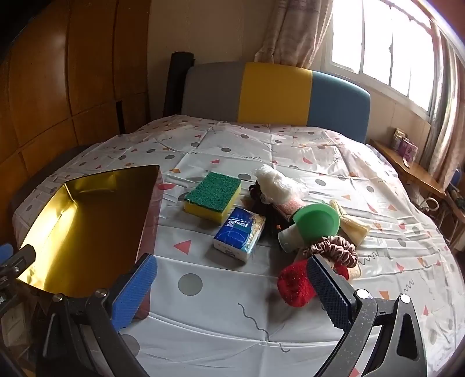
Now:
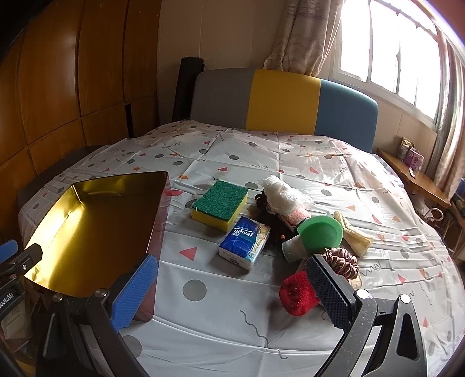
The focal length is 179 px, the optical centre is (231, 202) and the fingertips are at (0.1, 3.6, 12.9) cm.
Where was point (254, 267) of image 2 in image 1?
[250, 258]
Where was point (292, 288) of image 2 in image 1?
[290, 279]
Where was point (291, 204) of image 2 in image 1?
[286, 193]
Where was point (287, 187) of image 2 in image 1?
[281, 176]
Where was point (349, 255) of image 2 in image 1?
[347, 244]
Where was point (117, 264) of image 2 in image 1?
[111, 261]
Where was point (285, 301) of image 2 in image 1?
[284, 292]
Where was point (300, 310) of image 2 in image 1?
[299, 301]
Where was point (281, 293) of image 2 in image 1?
[279, 284]
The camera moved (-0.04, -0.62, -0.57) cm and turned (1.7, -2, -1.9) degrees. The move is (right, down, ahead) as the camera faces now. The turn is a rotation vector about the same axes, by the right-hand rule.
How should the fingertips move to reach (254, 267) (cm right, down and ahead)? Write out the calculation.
In image 1: (250, 258)
Lens distortion: small
Without the rotation = (250, 258) rotated by (-1.7, 2, 1.9) degrees = (255, 265)
Shift in y = 265 - 267 = -2 px, too small to triangulate
Estimated depth ≈ 24.6 cm
Right of the camera ≈ 3.3 cm
Down from the camera ≈ 9.4 cm
From the fingertips = (right, down, depth) - fingertips = (3.3, 9.4, 24.6) - (0.1, 3.6, 12.9) = (3.2, 5.8, 11.7) cm
Between the fingers? no
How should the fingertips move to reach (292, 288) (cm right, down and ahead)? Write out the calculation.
In image 1: (290, 279)
Lens distortion: too large to triangulate
Estimated depth ≈ 18.8 cm
Right of the camera ≈ 7.3 cm
Down from the camera ≈ 10.4 cm
From the fingertips = (right, down, depth) - fingertips = (7.3, 10.4, 18.8) - (0.1, 3.6, 12.9) = (7.2, 6.8, 5.9) cm
Between the fingers? no
